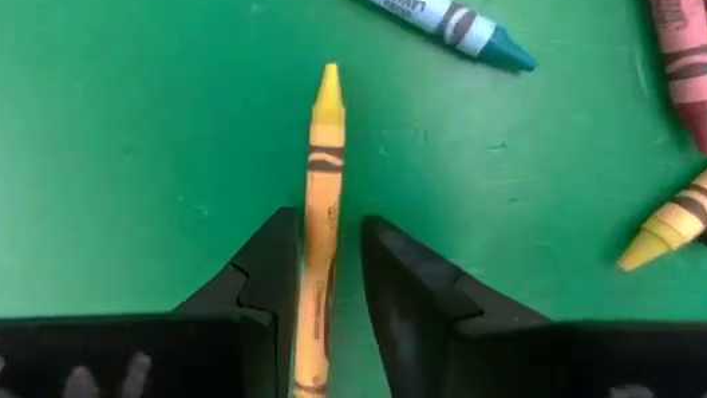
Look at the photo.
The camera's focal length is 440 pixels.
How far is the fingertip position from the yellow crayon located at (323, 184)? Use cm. 1.4 centimetres
